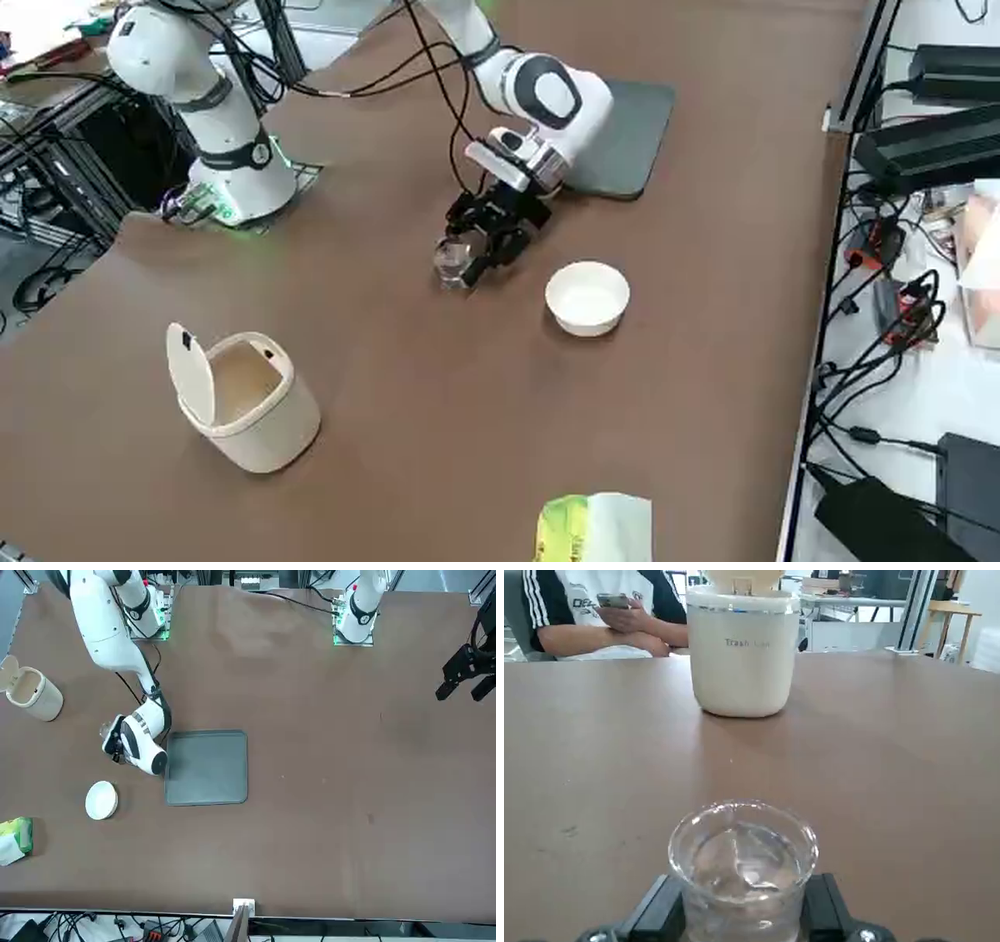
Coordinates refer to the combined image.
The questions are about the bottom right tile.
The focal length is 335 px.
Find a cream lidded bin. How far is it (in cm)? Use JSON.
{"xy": [742, 650], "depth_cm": 36.3}
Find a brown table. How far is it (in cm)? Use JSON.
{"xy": [902, 769], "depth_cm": 33.5}
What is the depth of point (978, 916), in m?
0.195
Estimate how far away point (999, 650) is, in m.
2.959
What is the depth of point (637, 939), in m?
0.104
